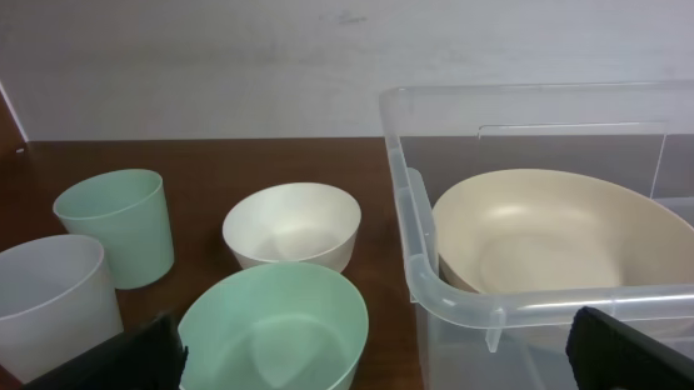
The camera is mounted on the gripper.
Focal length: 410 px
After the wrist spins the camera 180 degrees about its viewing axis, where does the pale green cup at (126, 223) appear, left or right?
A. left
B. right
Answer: B.
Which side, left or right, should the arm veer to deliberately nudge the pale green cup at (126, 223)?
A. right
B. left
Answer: B.
